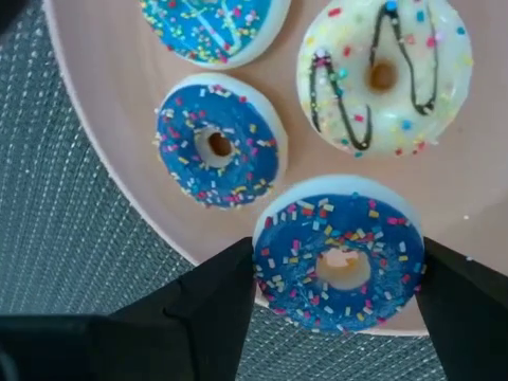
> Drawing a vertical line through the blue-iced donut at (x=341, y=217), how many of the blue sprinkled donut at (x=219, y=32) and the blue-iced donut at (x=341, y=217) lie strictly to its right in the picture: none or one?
none
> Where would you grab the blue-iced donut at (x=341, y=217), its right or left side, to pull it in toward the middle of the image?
left
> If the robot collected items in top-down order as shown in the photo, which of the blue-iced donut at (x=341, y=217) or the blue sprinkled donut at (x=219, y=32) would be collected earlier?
the blue sprinkled donut
